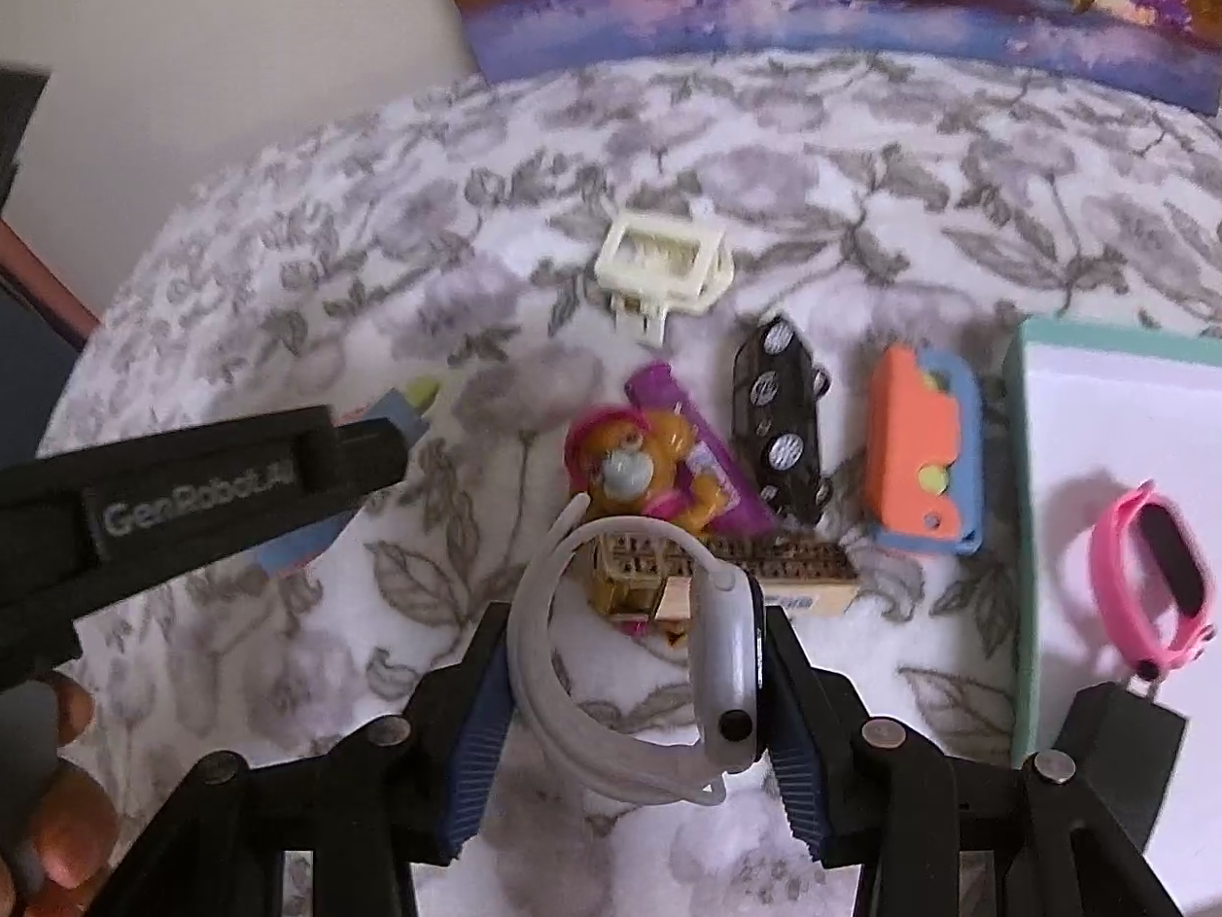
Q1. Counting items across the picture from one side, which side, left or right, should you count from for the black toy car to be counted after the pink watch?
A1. Right

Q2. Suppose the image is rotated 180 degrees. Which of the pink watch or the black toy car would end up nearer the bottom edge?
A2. The black toy car

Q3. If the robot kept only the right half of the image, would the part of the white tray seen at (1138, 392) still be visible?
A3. Yes

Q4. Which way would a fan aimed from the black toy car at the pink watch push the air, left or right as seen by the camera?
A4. Right

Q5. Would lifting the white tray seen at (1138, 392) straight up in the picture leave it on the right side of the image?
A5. Yes

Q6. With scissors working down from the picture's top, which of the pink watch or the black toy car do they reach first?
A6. The black toy car

